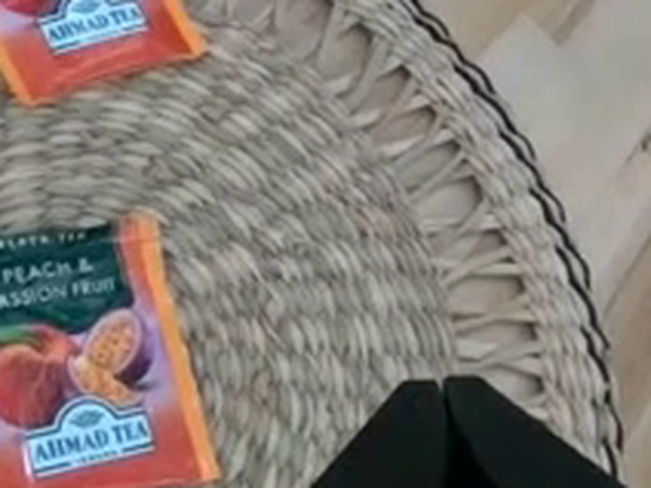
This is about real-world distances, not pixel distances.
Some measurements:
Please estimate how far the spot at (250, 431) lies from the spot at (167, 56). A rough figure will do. around 12 centimetres
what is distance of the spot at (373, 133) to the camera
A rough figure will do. around 34 centimetres
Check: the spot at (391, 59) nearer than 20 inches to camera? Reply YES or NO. YES
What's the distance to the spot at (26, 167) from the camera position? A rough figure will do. around 29 centimetres
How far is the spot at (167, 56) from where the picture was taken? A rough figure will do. around 31 centimetres
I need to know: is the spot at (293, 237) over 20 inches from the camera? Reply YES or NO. NO
